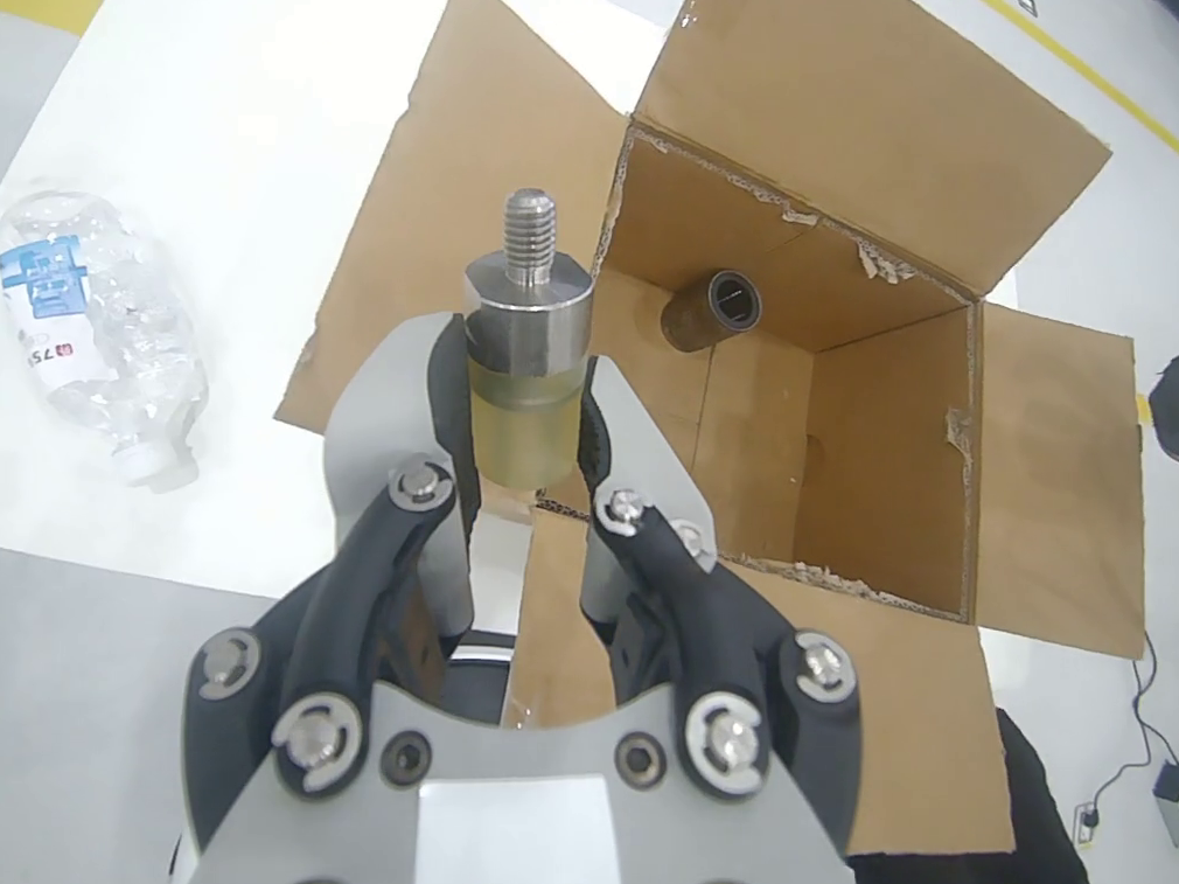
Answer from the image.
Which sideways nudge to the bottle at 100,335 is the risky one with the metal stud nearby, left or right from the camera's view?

Right

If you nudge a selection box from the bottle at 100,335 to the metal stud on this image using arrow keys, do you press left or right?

Right

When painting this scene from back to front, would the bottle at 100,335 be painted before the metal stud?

Yes

